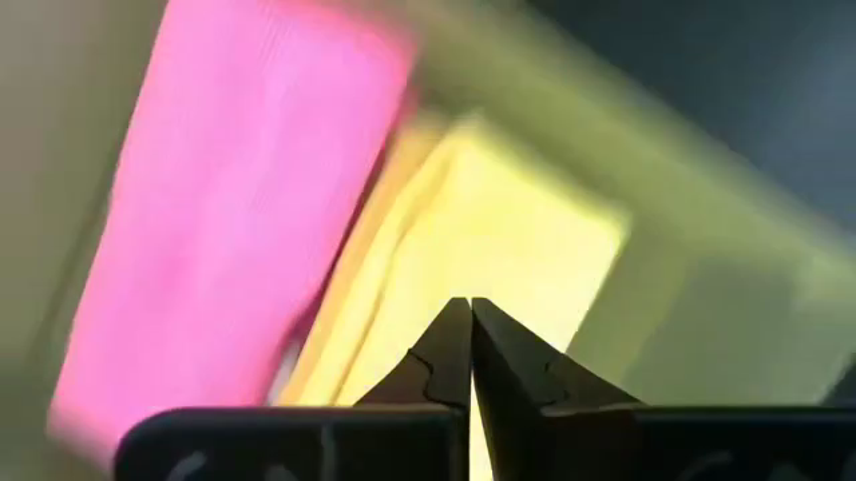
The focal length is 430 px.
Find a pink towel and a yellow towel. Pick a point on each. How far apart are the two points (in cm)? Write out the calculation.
Pink towel: pixel (274, 82), depth ≈ 15.1 cm
Yellow towel: pixel (495, 233), depth ≈ 17.5 cm
Gap across the image ≈ 9.6 cm
Depth gap = 17.5 - 15.1 = 2.4 cm
Straight-line distance = sqrt(gap across the image^2 + depth gap^2) = sqrt(9.6^2 + 2.4^2) = 9.9 cm
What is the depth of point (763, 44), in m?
0.183
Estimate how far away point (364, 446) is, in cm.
3.6
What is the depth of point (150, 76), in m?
0.145
